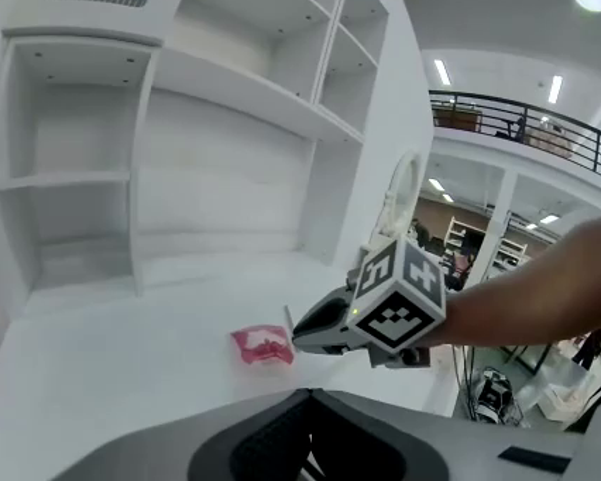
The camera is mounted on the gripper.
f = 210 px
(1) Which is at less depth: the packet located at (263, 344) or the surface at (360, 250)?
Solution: the packet located at (263, 344)
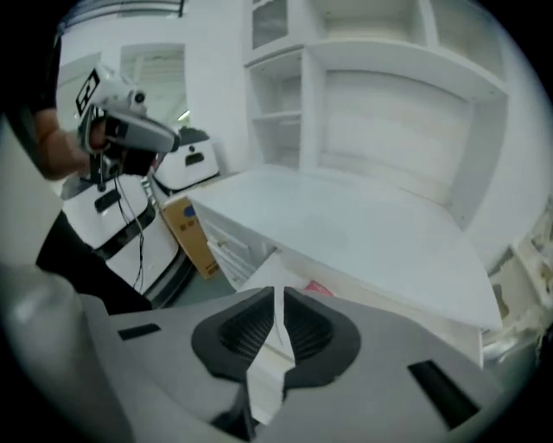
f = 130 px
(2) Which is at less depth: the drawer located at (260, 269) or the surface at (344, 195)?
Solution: the drawer located at (260, 269)
